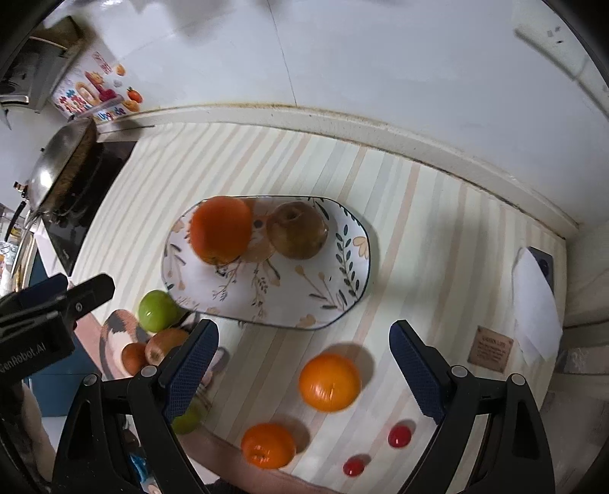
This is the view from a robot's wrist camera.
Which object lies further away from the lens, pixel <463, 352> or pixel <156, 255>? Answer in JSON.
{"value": "pixel <156, 255>"}
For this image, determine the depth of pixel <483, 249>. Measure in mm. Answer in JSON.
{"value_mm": 251}
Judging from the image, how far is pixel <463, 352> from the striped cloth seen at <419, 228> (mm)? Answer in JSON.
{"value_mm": 169}
